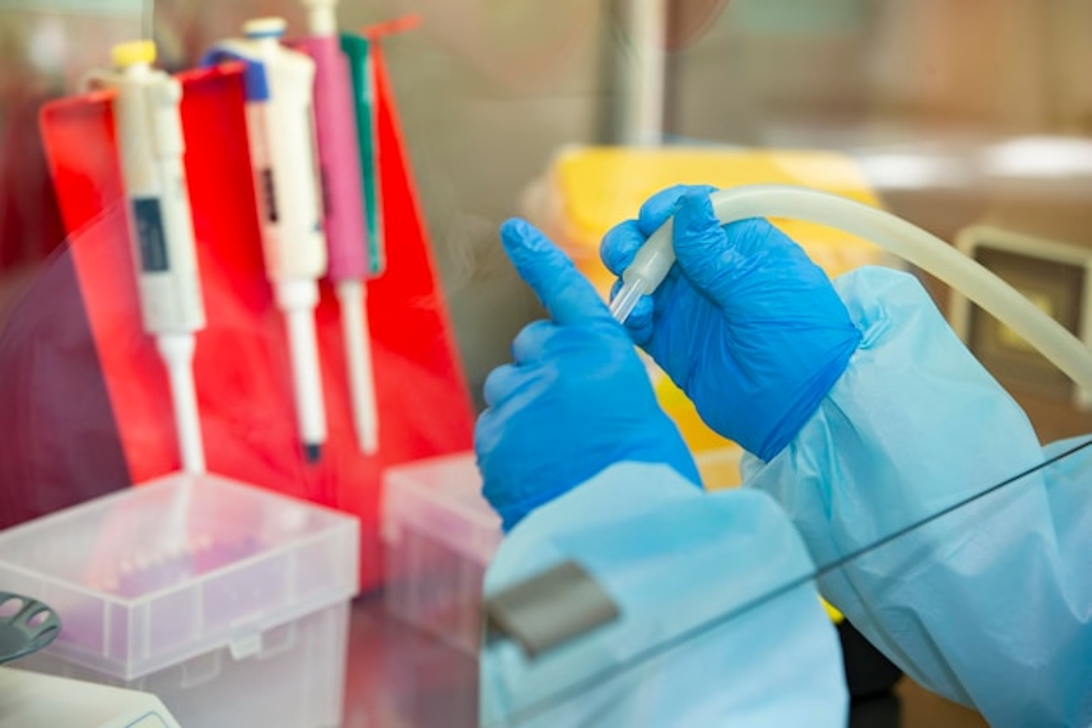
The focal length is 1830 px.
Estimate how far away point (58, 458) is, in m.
0.955
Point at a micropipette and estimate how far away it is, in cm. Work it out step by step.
Pixel: (288, 199)
Endpoints: (264, 18), (316, 458)
Apparent size = √((316 - 264)² + (458 - 18)²) = 443 px
Physical size ≈ 24.5 cm
Distance = focal length · physical size / apparent size = 1830 · 24.5 / 443 = 101.2 cm
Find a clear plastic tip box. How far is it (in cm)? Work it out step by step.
Pixel: (438, 547)
Endpoints: (433, 460), (447, 643)
Apparent size = √((447 - 433)² + (643 - 460)²) = 184 px
Physical size ≈ 10.2 cm
Distance = focal length · physical size / apparent size = 1830 · 10.2 / 184 = 101.4 cm
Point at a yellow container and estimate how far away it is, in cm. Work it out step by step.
Pixel: (649, 171)
Endpoints: (545, 178), (876, 262)
Apparent size = √((876 - 545)² + (262 - 178)²) = 341 px
Physical size ≈ 21.7 cm
Distance = focal length · physical size / apparent size = 1830 · 21.7 / 341 = 116.5 cm
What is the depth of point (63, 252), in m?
0.958
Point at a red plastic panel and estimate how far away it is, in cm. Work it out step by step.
Pixel: (252, 316)
Endpoints: (53, 107), (398, 458)
Apparent size = √((398 - 53)² + (458 - 107)²) = 492 px
Physical size ≈ 27.5 cm
Distance = focal length · physical size / apparent size = 1830 · 27.5 / 492 = 102.3 cm
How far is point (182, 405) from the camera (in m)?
0.996
